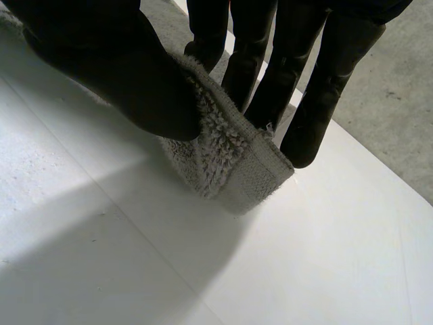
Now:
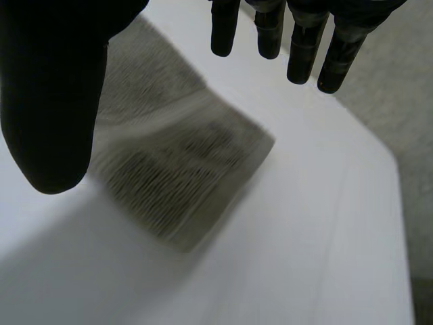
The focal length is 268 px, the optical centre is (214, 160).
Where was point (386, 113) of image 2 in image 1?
[425, 163]
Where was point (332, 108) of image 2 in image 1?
[365, 158]
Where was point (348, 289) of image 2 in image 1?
out of view
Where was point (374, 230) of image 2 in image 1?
out of view
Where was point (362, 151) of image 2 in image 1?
[407, 208]
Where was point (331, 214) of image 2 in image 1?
[401, 301]
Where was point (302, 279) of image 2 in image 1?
out of view
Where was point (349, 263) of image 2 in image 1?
out of view
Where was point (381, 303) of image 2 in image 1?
out of view
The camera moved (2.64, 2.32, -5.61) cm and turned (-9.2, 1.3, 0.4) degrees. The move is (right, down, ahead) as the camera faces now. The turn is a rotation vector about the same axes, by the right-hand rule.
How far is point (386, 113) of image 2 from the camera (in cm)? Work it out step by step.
In image 1: (425, 163)
Lens distortion: small
Without the rotation = (425, 163) rotated by (9.2, -1.3, -0.4) degrees = (418, 119)
Parallax in x = 418 − 386 = 32 px
Pixels from centre = 418 − 214 = 204 px
Depth = (focal length × move right − pixels from centre × move ahead) ÷ parallax = (268 × 2.64 − 204 × (-5.61)) ÷ 32 = (707.52 − (-1144.44)) ÷ 32 = 1851.96 ÷ 32 = 57.9 cm
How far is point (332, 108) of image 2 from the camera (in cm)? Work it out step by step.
In image 1: (365, 158)
Lens distortion: small
Without the rotation = (365, 158) rotated by (9.2, -1.3, -0.4) degrees = (359, 114)
Parallax in x = 359 − 332 = 27 px
Pixels from centre = 359 − 214 = 145 px
Depth = (focal length × move right − pixels from centre × move ahead) ÷ parallax = (268 × 2.64 − 145 × (-5.61)) ÷ 27 = (707.52 − (-813.45)) ÷ 27 = 1520.97 ÷ 27 = 56.3 cm
